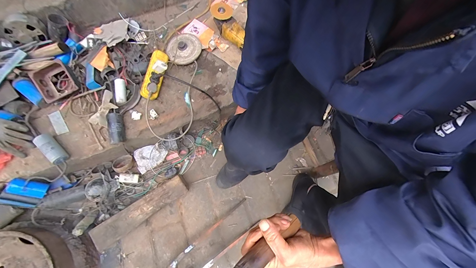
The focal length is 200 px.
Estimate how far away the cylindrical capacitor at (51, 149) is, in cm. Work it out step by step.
Opposite edges: (38, 135), (62, 162)
Physical size ~ 12.5 cm
Size in pixels = sqrt((62 - 38)**2 + (162 - 135)**2) = 36 px
Distance = focal length * physical size / size in pixels = 200 * 12.5 / 36 = 69.4 cm
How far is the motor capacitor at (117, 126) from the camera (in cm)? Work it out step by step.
Opposite edges: (113, 111), (118, 143)
Physical size ~ 11.5 cm
Size in pixels = sqrt((118 - 113)**2 + (143 - 111)**2) = 32 px
Distance = focal length * physical size / size in pixels = 200 * 11.5 / 32 = 71.9 cm
